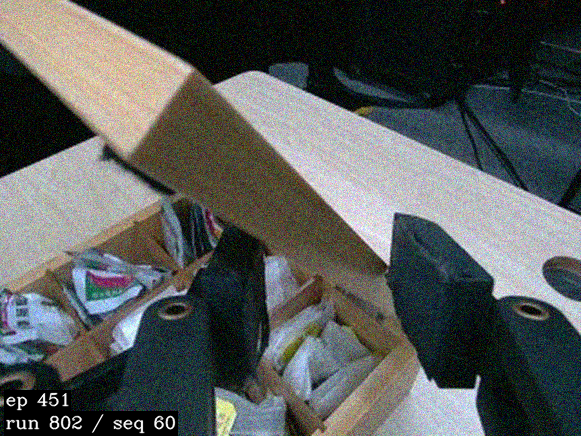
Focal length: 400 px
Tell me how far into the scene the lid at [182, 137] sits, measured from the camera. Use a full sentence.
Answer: In this image, the depth of the lid at [182, 137] is roughly 47 millimeters.
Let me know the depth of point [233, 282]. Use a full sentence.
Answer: From the lens, point [233, 282] is about 71 millimeters away.
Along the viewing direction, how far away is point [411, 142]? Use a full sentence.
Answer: The camera sees point [411, 142] at a depth of 501 millimeters.
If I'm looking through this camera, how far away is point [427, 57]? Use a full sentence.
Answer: The range from the camera to point [427, 57] is 1591 millimeters.
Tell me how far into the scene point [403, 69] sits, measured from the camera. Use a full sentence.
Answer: The camera's distance to point [403, 69] comes out to 1679 millimeters.
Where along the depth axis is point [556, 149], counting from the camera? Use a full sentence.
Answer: The distance between the lens and point [556, 149] is 1474 millimeters.
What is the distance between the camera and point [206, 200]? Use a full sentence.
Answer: The z-distance from the camera to point [206, 200] is 56 millimeters.
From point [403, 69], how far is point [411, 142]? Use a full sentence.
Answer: Taking depth into account, point [403, 69] and point [411, 142] are 1337 millimeters apart.
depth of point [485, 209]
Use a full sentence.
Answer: Relative to the camera, point [485, 209] sits at a depth of 409 millimeters.
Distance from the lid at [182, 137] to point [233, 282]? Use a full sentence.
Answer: The distance separating point [233, 282] and the lid at [182, 137] is roughly 32 millimeters.
